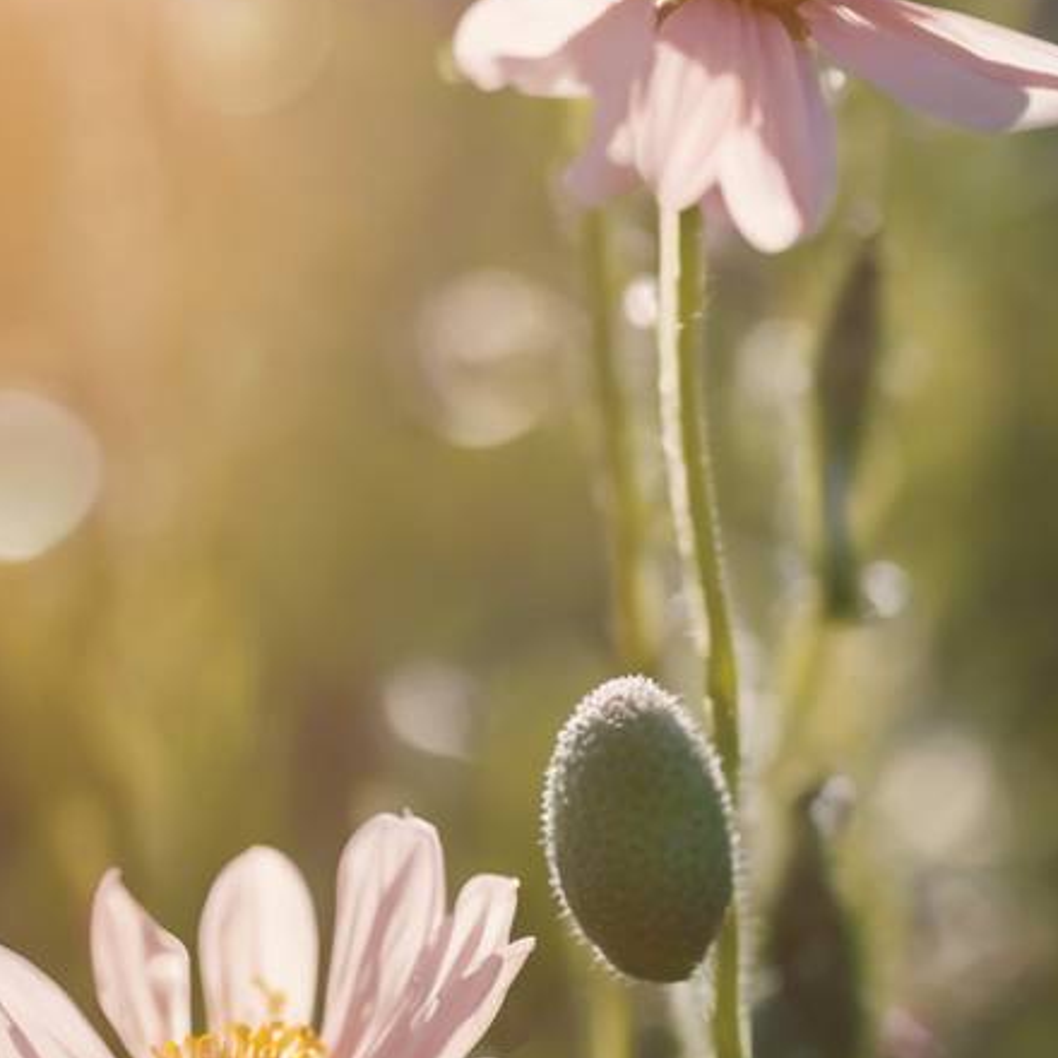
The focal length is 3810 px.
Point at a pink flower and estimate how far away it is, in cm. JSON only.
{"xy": [251, 1049], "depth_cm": 30.1}
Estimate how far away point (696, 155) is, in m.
0.276
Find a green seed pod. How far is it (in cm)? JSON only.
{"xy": [638, 830], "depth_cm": 26.6}
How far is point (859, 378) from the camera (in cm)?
36.5
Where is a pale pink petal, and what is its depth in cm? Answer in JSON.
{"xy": [381, 926], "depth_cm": 29.3}
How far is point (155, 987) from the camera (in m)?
0.309
